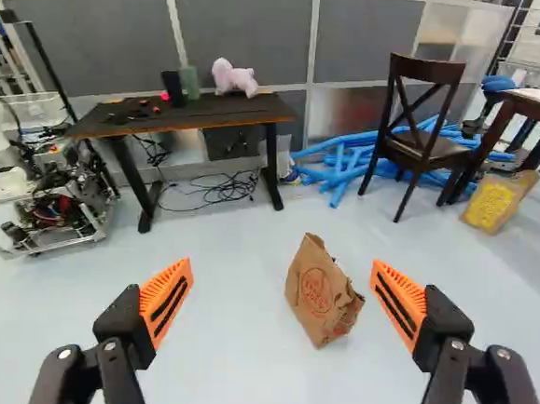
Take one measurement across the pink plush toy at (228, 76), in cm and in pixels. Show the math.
Physical span: about 27.5 cm
Edge pixels: (212, 75), (255, 79)
Span in the image = sqrt((255 - 212)^2 + (79 - 75)^2) = 43 px
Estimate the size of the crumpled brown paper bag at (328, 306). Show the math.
Physical span: about 36.3 cm
Edge pixels: (294, 259), (347, 333)
Span in the image = sqrt((347 - 294)^2 + (333 - 259)^2) = 91 px
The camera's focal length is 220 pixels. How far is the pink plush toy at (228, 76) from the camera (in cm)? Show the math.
Depth = focal length * physical span / span in the image = 220 * 27.5 / 43 = 140.7 cm
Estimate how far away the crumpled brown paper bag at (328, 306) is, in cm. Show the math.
Depth = focal length * physical span / span in the image = 220 * 36.3 / 91 = 87.8 cm
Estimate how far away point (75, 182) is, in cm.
113.1
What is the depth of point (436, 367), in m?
0.10
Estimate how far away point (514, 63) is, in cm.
454.5
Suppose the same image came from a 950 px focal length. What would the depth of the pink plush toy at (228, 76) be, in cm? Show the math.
Depth = focal length * physical span / span in the image = 950 * 27.5 / 43 = 607.6 cm
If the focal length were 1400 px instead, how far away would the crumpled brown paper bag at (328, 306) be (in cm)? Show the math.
Depth = focal length * physical span / span in the image = 1400 * 36.3 / 91 = 558.5 cm
